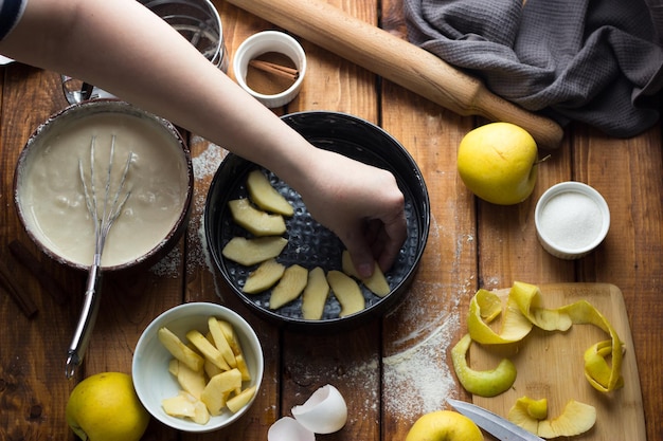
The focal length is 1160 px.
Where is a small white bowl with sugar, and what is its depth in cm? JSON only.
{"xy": [571, 220], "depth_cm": 111.8}
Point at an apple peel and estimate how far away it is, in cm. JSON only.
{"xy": [548, 319], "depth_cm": 110.8}
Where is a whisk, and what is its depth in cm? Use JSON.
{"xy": [102, 228], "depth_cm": 108.2}
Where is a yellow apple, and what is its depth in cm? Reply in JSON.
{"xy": [499, 163], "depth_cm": 109.5}
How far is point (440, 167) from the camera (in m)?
1.156
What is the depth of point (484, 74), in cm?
115.8
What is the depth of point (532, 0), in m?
1.177
